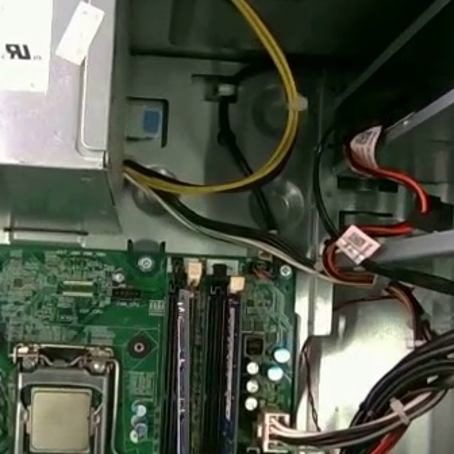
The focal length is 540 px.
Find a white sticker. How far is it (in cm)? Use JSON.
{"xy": [73, 46], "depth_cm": 13.7}
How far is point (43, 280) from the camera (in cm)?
27.7
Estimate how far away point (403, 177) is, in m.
0.211
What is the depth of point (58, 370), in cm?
27.1
